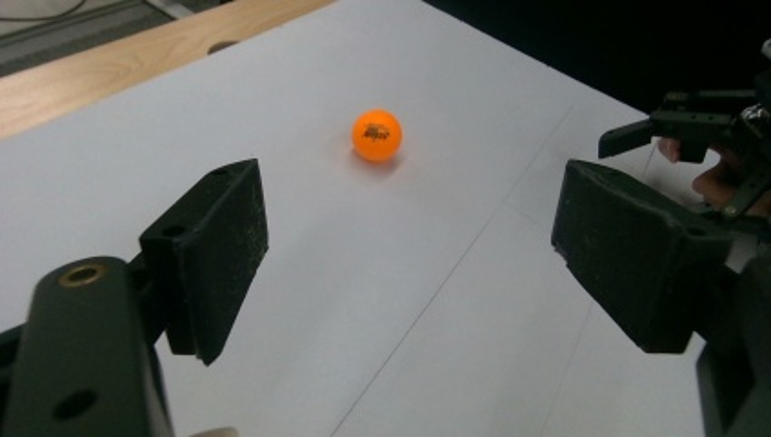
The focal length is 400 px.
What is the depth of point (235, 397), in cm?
20.2
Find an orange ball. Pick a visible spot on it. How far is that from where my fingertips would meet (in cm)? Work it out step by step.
Where the fingertips would meet: pixel (402, 201), depth ≈ 10.8 cm
Orange ball: pixel (375, 133), depth ≈ 29.7 cm
Forward = object depth - fingertip depth = 29.7 - 10.8 = 18.9 cm
Right of the fingertips ≈ -1.2 cm
Down from the fingertips ≈ -5.9 cm
Distance = √(forward² + right² + down²) = √(18.9² + (-1.2)² + (-5.9)²) = 19.8 cm
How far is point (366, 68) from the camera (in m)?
0.407
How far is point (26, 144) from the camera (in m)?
0.276
